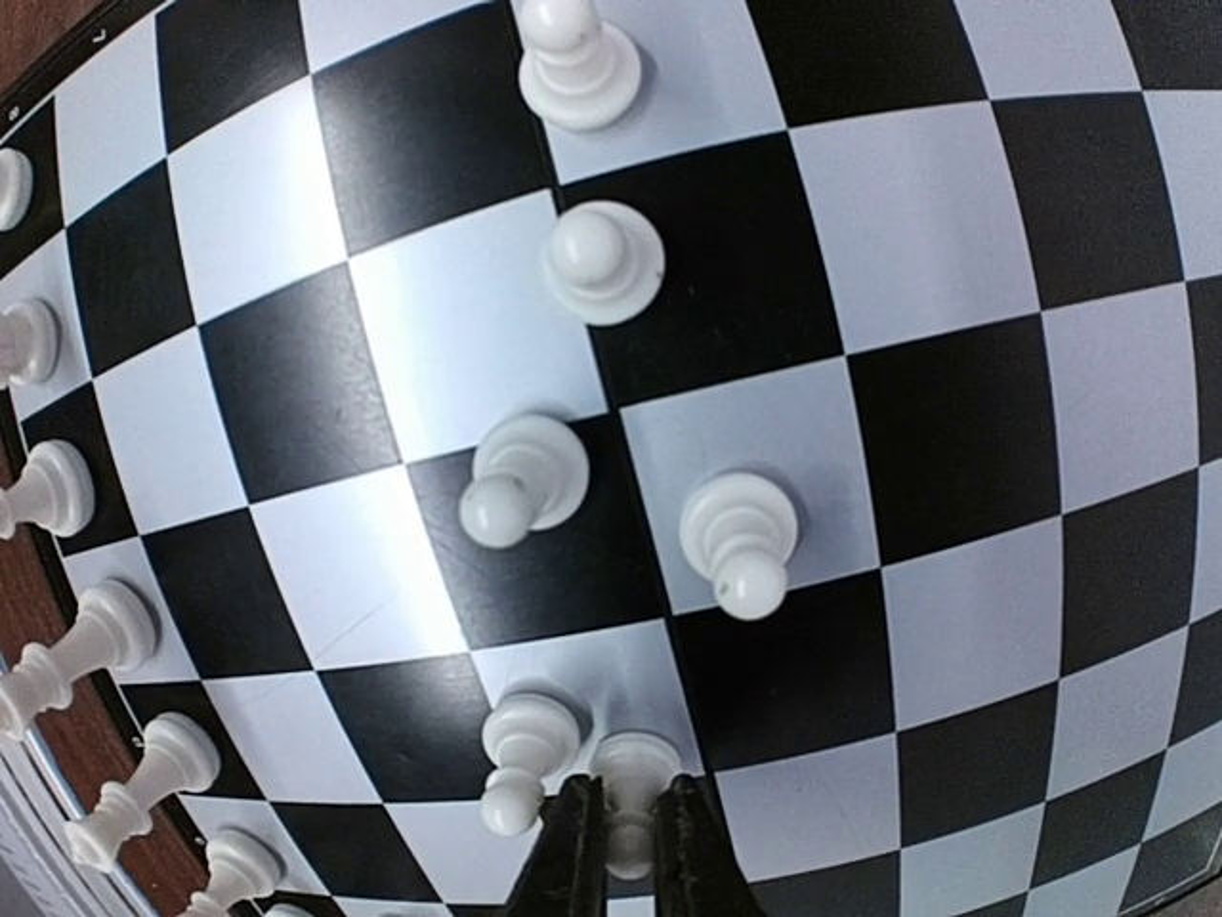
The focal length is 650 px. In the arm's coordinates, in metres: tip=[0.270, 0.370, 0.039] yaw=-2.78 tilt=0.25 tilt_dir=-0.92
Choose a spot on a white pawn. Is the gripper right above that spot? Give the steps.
White pawn: pixel (739, 520)
Where the gripper would land: (631, 800)
Offset right in the picture ≈ 0.015 m
Offset up in the picture ≈ 0.047 m
Picture right, in the arm's axes = (cos(yaw), sin(yaw)) = (cos(-2.78), sin(-2.78)) = (-0.935, -0.354)
Picture up, in the arm's axes = (-sin(yaw), cos(yaw)) = (0.354, -0.935)
Move = offset right * picture right + offset up * picture up = 0.015 * (-0.935, -0.354) + 0.047 * (0.354, -0.935) = (0.003, -0.049) m
Target = tip + move = (0.270, 0.370) + (0.003, -0.049) = (0.273, 0.321) m
Length of the move = sqrt(0.003^2 + (-0.049)^2) = 0.049 m
Lined up (within 0.02 m)? 0.049 >= 0.02, so no
